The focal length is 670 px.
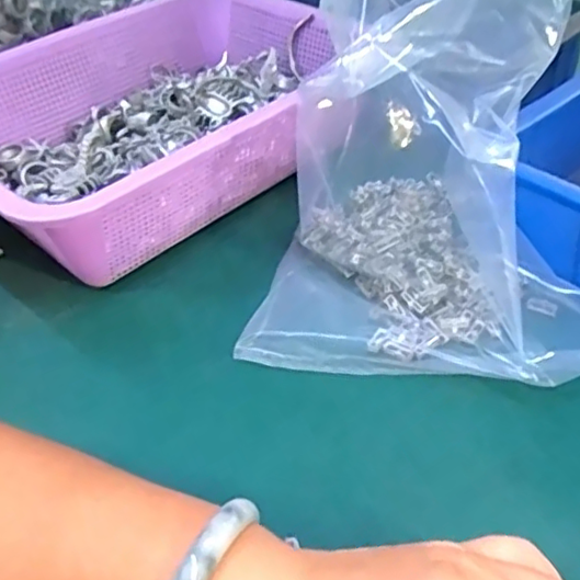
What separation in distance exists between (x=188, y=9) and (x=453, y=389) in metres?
0.401

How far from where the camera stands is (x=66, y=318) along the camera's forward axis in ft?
1.307

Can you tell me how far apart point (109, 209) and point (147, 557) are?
0.614ft

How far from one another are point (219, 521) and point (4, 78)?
383mm

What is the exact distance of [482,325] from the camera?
36.8 centimetres

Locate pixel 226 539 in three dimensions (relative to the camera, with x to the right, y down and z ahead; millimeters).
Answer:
(-20, 80, 220)

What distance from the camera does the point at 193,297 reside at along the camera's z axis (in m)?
0.393

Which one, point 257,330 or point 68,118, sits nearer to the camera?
point 257,330

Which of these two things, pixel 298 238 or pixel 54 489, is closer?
pixel 54 489

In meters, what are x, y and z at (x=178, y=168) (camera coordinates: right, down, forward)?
(-0.061, -0.067, 0.369)

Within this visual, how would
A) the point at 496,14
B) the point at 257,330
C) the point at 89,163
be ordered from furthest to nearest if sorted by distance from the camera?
the point at 89,163 > the point at 257,330 > the point at 496,14

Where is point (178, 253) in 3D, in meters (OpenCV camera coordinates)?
(-0.072, -0.023, 0.432)

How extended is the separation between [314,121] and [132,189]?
13.0 centimetres

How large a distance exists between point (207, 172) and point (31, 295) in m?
0.132

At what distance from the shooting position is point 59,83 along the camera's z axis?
20.17 inches

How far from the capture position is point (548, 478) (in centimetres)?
30.1

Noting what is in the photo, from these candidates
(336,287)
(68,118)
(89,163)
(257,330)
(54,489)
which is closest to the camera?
(54,489)

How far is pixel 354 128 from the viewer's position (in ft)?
1.430

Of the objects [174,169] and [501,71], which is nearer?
[501,71]

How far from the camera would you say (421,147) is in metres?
0.434

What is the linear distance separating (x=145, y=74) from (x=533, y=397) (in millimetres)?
404

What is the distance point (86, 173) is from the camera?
452mm

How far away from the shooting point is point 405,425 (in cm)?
32.6
